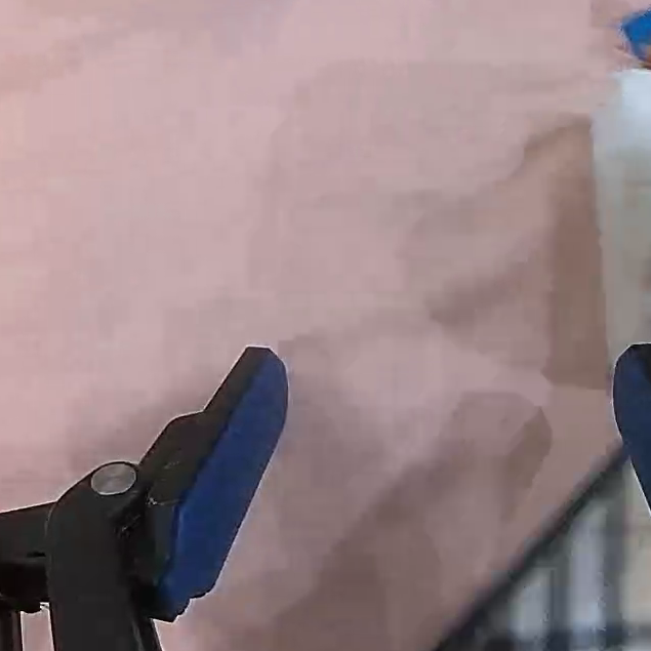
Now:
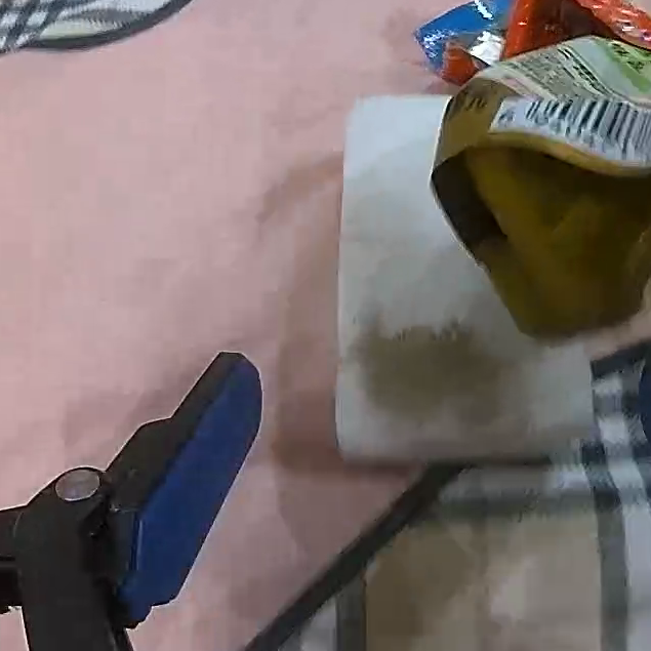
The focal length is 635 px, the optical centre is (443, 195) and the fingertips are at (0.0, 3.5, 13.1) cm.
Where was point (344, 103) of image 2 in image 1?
[585, 72]
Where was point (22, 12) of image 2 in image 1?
out of view
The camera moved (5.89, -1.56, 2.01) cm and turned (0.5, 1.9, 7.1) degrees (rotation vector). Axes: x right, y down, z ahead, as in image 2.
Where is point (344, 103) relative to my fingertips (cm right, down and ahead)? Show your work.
Same point in image 1: (585, 72)
Lens distortion: small
Corrected for the turn = (585, 72) rotated by (-0.5, -1.9, -7.1) degrees = (547, 63)
Disparity in x = 547 − 344 = 203 px
Pixels from centre = 547 − 443 = 104 px
Depth = (focal length × move right − pixels from centre × move ahead) ÷ disparity = (635 × 5.89 − 104 × 2.01) ÷ 203 = (3740.15 − 209.04) ÷ 203 = 3531.11 ÷ 203 = 17.4 cm
Right of the camera = (x − centre x) × depth ÷ focal length = (344 − 443) × 17.4 ÷ 635 = -2.7 cm
Down from the camera = (y − centre y) × depth ÷ focal length = (103 − 195) × 17.4 ÷ 635 = -2.5 cm
From the fingertips = (right, down, depth) − fingertips = (-2.7, -2.5, 17.4) − (0.0, 3.5, 13.1) = (-2.7, -6.0, 4.3) cm
If I closed now, would that point be between the fingertips? no
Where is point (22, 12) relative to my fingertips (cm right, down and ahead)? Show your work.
Same point in image 1: out of view, so can't triangulate
Depth ≈ 18.5 cm
Right of the camera ≈ -15.2 cm
Down from the camera ≈ -6.6 cm
From the fingertips = (right, down, depth) − fingertips = (-15.2, -6.6, 18.5) − (0.0, 3.5, 13.1) = (-15.2, -10.1, 5.4) cm
If I closed now, would that point be between the fingertips? no
